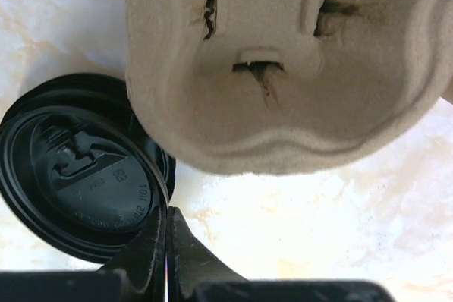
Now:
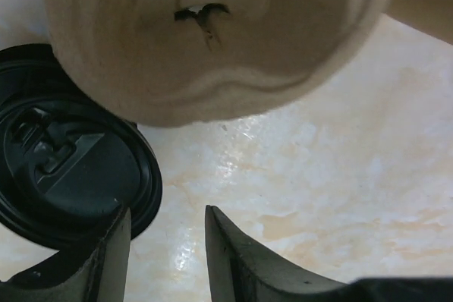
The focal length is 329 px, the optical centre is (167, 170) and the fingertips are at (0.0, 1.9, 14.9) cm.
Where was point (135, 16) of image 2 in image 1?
[196, 63]
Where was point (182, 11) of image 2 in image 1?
[241, 64]
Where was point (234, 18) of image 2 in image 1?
[289, 77]
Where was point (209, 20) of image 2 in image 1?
[266, 76]
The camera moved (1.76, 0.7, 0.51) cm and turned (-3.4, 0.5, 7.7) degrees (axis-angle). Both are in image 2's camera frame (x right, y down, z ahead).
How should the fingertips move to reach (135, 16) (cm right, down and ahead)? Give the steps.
Match in image 1: (196, 63)
Lens distortion: small
With the camera's turn undone = (196, 63) rotated by (3.4, -0.5, -7.7) degrees = (177, 38)
Shift in x = 177 - 135 = 42 px
Pixels from centre = 177 - 167 = 10 px
Depth = (focal length · move right - pixels from centre · move ahead) / shift = (329 · 1.76 - 10 · 0.51) / 42 = (579.04 - 5.1) / 42 = 573.94 / 42 = 13.7 cm
Right of the camera = (x - centre x) · depth / focal length = (135 - 167) · 13.7 / 329 = -1.3 cm
Down from the camera = (y - centre y) · depth / focal length = (16 - 170) · 13.7 / 329 = -6.4 cm
From the fingertips = (right, down, depth) - fingertips = (-1.3, -6.4, 13.7) - (0.0, 1.9, 14.9) = (-1.3, -8.3, -1.2) cm
Between the fingers? no
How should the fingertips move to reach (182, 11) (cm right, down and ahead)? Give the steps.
Match in image 1: (241, 64)
Lens distortion: small
With the camera's turn undone = (241, 64) rotated by (3.4, -0.5, -7.7) degrees = (223, 33)
Shift in x = 223 - 182 = 41 px
Pixels from centre = 223 - 167 = 56 px
Depth = (focal length · move right - pixels from centre · move ahead) / shift = (329 · 1.76 - 56 · 0.51) / 41 = (579.04 - 28.56) / 41 = 550.48 / 41 = 13.4 cm
Right of the camera = (x - centre x) · depth / focal length = (182 - 167) · 13.4 / 329 = 0.6 cm
Down from the camera = (y - centre y) · depth / focal length = (11 - 170) · 13.4 / 329 = -6.5 cm
From the fingertips = (right, down, depth) - fingertips = (0.6, -6.5, 13.4) - (0.0, 1.9, 14.9) = (0.6, -8.4, -1.5) cm
Between the fingers? no
